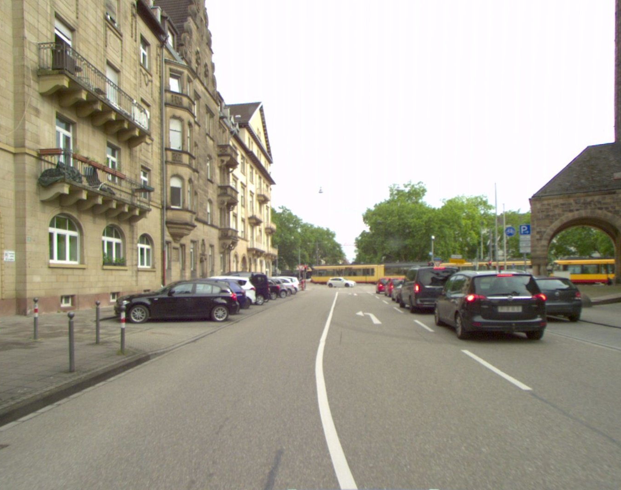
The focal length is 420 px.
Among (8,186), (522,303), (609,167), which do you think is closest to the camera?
(522,303)

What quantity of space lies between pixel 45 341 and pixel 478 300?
32.9ft

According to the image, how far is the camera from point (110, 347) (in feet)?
30.4

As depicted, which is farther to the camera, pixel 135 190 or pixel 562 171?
pixel 562 171

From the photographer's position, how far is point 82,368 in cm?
717

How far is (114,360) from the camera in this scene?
7679mm

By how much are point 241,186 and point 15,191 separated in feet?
104

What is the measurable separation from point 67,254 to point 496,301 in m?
14.9

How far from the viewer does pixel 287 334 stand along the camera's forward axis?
12074 mm

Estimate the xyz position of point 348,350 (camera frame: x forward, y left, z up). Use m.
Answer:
(9.47, -0.82, -2.43)

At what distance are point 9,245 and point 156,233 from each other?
10.6 meters

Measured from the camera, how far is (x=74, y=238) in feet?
52.9

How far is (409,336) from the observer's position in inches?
451

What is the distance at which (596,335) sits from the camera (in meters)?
11.2

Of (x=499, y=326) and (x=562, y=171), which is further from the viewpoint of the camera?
(x=562, y=171)

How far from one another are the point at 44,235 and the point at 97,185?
9.75 feet

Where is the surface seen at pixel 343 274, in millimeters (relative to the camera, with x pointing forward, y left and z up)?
(73476, -5290, -5393)

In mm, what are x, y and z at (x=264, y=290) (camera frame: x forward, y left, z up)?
(23147, 2659, -2584)

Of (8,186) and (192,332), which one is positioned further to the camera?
(8,186)

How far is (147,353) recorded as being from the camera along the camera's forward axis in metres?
8.80

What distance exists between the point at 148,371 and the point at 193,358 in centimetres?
125

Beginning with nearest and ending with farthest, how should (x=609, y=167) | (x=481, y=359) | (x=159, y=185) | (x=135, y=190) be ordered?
(x=481, y=359), (x=135, y=190), (x=159, y=185), (x=609, y=167)

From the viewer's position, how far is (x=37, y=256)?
45.1 ft
